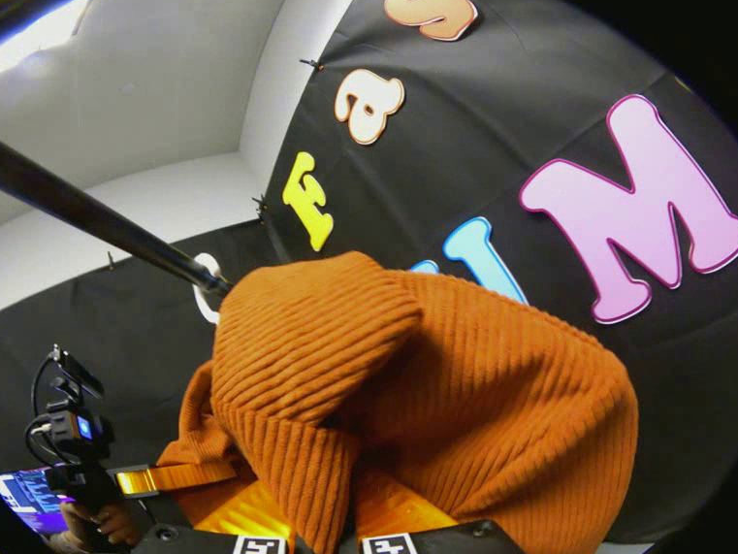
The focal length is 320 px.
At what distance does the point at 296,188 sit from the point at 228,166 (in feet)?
4.948

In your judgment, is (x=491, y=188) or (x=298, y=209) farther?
(x=298, y=209)

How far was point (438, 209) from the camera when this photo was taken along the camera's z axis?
0.628 m

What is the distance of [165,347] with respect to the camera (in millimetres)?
1080

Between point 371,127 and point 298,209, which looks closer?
point 371,127

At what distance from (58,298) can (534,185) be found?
184.0cm

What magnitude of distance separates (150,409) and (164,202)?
1539 millimetres

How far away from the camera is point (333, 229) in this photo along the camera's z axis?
944mm

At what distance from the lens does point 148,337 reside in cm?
107.0

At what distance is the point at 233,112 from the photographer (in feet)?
6.058

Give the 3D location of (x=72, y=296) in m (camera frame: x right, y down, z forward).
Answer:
(-1.402, 0.047, 0.973)

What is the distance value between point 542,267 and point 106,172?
248.6 cm

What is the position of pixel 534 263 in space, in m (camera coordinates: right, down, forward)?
(0.295, -0.035, 0.494)

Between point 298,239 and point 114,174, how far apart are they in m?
1.741

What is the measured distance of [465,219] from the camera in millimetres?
585

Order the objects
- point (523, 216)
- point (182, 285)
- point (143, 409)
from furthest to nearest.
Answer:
point (182, 285), point (143, 409), point (523, 216)

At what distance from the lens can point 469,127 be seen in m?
0.503

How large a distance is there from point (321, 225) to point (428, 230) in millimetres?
429

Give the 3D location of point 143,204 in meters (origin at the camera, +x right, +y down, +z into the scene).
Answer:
(-1.485, -0.625, 1.646)

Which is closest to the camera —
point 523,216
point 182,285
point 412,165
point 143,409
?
point 523,216

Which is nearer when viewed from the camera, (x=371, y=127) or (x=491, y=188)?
(x=491, y=188)

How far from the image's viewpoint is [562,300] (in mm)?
462

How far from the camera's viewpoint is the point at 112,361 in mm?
940
